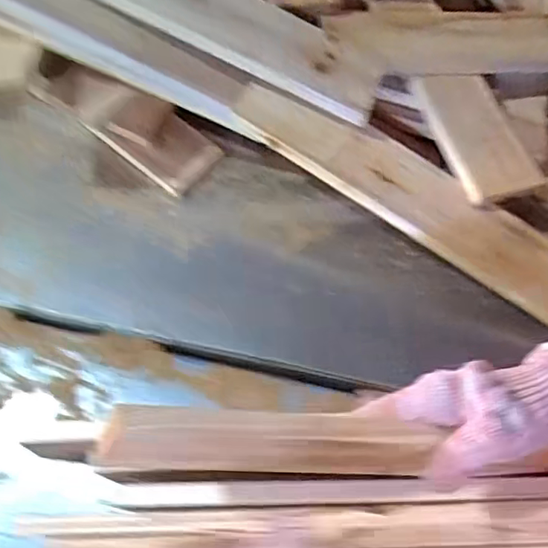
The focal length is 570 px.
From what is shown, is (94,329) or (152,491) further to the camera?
(94,329)

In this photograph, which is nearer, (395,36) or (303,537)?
(303,537)

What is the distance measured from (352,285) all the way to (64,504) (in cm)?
37.0

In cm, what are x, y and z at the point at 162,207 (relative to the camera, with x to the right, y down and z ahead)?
(-12.8, -7.5, 65.7)

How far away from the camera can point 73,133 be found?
0.720 m

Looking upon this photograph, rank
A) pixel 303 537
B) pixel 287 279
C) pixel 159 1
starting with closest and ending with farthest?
pixel 303 537, pixel 159 1, pixel 287 279

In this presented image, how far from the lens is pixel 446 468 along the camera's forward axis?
14.65 inches

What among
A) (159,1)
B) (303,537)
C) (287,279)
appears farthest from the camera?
(287,279)

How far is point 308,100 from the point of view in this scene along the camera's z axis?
569mm

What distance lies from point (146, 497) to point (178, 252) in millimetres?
271

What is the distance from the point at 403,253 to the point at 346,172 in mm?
122

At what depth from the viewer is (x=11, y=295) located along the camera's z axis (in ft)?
1.994

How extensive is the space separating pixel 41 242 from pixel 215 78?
261 mm

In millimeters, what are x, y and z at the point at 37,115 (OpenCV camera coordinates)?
(-302, -201, 734)

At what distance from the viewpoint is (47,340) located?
0.601 metres

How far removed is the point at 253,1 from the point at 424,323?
0.372 meters

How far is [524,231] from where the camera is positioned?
58.9cm

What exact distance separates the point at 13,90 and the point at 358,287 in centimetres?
42.4

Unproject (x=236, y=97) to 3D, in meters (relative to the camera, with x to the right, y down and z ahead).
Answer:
(-0.040, -0.188, 0.615)

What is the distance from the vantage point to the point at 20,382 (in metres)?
0.586

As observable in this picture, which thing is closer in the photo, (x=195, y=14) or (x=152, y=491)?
(x=152, y=491)

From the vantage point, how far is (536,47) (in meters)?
0.673

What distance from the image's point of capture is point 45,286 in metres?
0.608
